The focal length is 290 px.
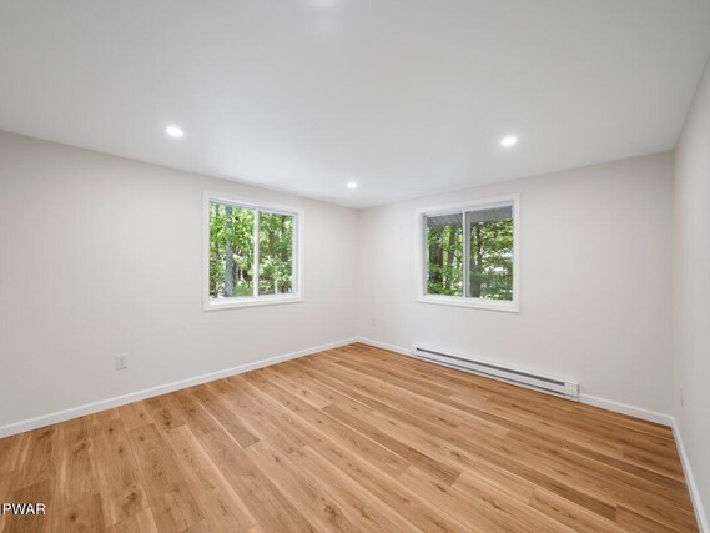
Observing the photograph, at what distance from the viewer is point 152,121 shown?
6.91ft

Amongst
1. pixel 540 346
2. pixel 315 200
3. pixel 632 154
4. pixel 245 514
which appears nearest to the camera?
pixel 245 514

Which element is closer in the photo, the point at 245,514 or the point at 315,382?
the point at 245,514

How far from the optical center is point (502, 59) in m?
1.47

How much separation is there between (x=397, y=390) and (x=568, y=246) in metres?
2.34

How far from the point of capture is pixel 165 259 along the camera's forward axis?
10.0 feet

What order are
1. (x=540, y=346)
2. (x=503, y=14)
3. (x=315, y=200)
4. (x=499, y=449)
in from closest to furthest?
1. (x=503, y=14)
2. (x=499, y=449)
3. (x=540, y=346)
4. (x=315, y=200)

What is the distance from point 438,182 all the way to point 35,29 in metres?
3.39

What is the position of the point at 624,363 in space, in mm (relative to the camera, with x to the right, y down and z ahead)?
(2484, 897, 2724)

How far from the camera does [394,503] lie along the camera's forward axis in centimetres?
164

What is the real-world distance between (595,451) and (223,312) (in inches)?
145

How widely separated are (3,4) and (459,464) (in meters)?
3.29

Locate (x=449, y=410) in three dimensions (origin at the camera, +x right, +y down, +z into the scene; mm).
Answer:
(882, 1340, 2730)

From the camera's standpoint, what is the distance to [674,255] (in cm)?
243

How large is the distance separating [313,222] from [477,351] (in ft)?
9.49

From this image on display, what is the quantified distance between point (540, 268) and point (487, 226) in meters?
0.83

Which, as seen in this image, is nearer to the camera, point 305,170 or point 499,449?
point 499,449

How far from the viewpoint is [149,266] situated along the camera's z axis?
2.94 m

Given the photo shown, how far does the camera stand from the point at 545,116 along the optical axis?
203 centimetres

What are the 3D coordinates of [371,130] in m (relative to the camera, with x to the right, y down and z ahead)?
(0.12, -1.05, 2.25)

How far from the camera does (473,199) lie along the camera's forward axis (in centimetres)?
375

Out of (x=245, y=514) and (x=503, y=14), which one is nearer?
(x=503, y=14)

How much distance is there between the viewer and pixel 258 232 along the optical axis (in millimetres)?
3934
